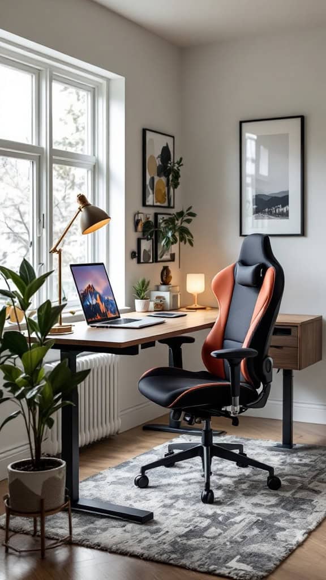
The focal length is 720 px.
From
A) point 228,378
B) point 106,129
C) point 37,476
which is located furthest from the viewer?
point 106,129

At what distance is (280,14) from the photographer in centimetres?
461

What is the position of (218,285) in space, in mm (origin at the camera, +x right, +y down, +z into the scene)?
(302, -26, 3902)

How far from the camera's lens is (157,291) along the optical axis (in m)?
4.96

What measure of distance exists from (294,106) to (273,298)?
205 centimetres

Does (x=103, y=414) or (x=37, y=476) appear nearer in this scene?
(x=37, y=476)

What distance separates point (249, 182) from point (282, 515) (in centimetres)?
265

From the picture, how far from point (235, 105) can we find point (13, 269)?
218 cm

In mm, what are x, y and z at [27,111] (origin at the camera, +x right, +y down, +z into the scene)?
(-774, -1020, 4109)

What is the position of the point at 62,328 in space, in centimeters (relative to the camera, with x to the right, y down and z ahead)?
(-48, 18, 342)

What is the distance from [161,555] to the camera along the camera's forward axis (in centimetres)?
278

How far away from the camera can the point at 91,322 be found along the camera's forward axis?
382 cm

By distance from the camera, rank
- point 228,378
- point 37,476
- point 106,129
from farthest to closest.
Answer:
point 106,129 > point 228,378 > point 37,476

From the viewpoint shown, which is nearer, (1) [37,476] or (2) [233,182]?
(1) [37,476]

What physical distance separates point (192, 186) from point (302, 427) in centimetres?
194

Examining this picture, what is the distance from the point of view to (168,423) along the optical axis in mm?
4898

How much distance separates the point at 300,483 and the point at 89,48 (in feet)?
9.09

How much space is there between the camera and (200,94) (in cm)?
535

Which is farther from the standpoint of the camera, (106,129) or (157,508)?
(106,129)

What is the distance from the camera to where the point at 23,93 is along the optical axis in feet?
13.4

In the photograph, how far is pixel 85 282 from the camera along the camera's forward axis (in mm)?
3873

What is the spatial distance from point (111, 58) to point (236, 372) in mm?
2333

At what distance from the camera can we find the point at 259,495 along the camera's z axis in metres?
3.44
